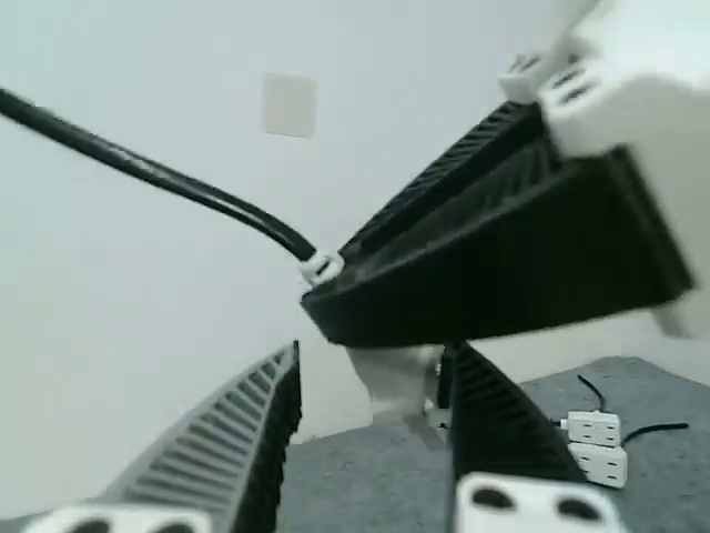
Prompt: the depth at the point at (251, 413)?
A. 2.2 cm
B. 9.6 cm
C. 4.5 cm
Response: B.

Prompt: How far is the point at (142, 292) from me, looking through this camera?
A. 31.6 cm
B. 46.1 cm
Response: B.

Prompt: How far is the point at (142, 183) from the point at (548, 454)?
A. 30.2 cm
B. 43.7 cm
C. 21.0 cm
D. 14.5 cm
Response: B.

Prompt: is the camera less than 4 cm away from the point at (456, 252)
A. Yes
B. No
Response: B.

